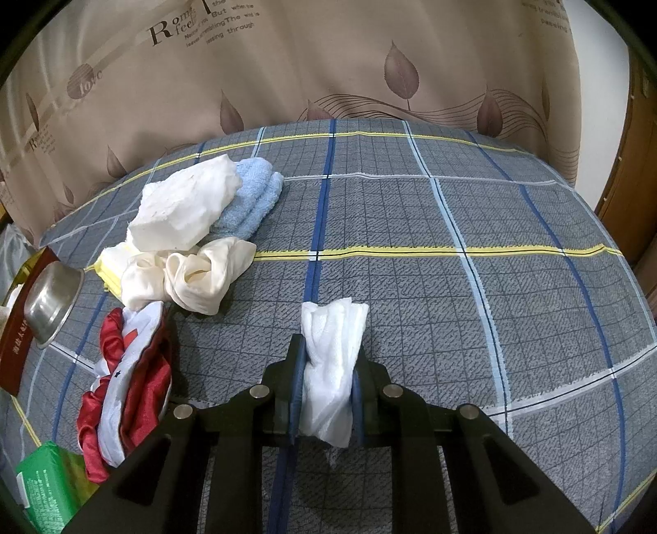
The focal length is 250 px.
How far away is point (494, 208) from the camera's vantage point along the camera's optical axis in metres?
0.18

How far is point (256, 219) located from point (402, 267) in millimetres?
116

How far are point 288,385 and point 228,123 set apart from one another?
0.40 m

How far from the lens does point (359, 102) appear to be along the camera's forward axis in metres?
0.30

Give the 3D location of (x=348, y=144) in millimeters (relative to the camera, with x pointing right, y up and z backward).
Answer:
(26, 165, -281)

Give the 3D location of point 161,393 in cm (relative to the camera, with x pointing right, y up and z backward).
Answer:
(-7.1, -4.9, -8.3)

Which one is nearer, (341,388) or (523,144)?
(341,388)

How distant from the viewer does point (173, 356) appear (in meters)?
0.13

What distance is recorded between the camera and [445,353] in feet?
0.38

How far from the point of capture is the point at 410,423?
62 millimetres

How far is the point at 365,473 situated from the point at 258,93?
422 millimetres

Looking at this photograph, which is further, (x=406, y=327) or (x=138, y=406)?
(x=406, y=327)

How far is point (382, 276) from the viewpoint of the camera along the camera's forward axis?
152mm

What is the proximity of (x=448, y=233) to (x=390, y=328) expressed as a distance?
0.300ft

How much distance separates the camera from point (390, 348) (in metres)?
0.12

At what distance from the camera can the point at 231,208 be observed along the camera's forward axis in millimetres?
163

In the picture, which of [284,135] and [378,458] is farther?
[284,135]

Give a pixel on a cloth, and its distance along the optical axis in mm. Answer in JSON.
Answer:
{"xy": [331, 362], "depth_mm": 94}
